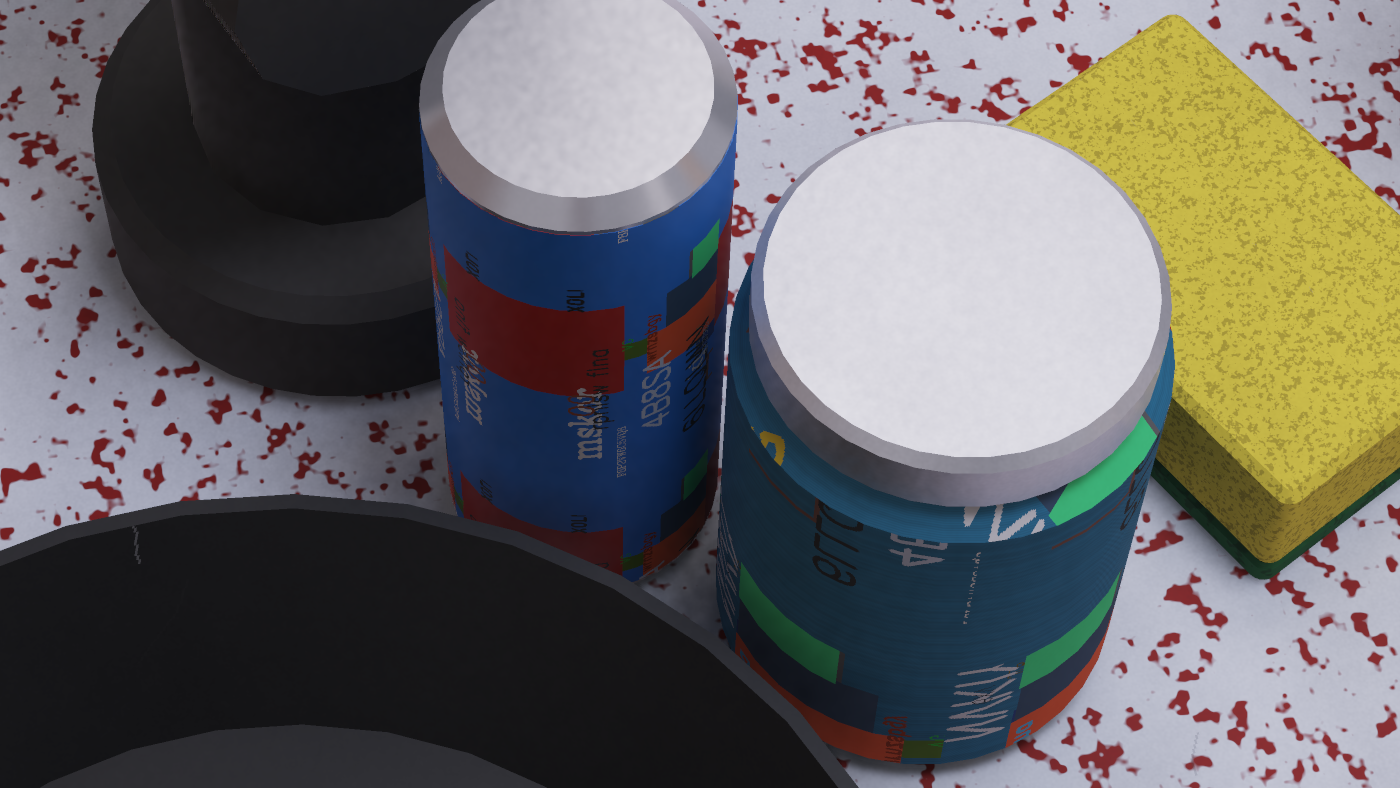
(1) What distance is there between the sponge at column 1250, row 291 and the jar at column 939, row 436?
Solution: 13.3 centimetres
(2) Which of these is closer to the viewer: the can at column 582, row 269 or the sponge at column 1250, row 291?
Solution: The can
(3) Is the camera closer to the spot at column 815, row 149 than to the jar at column 939, row 436?
Solution: No
(4) The spot at column 748, row 230 from the can at column 582, row 269, distance?
Solution: 15.1 centimetres
(5) distance from camera to the spot at column 833, row 689?
Solution: 62.8 centimetres
